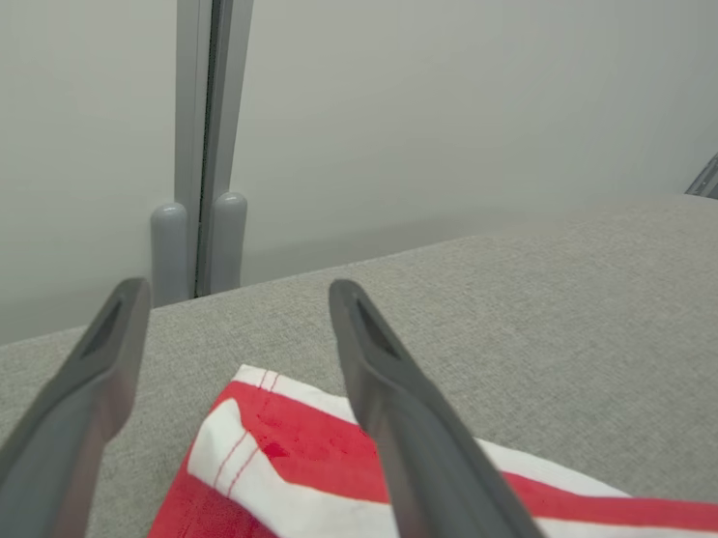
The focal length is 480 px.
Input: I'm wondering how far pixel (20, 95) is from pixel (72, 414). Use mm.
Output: 356mm.
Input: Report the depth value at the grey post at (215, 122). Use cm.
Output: 42.0cm.
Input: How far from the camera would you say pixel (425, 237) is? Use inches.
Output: 27.9in.
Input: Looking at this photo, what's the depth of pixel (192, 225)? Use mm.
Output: 476mm.
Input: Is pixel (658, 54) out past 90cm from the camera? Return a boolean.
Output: False
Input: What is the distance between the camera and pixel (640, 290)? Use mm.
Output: 317mm.
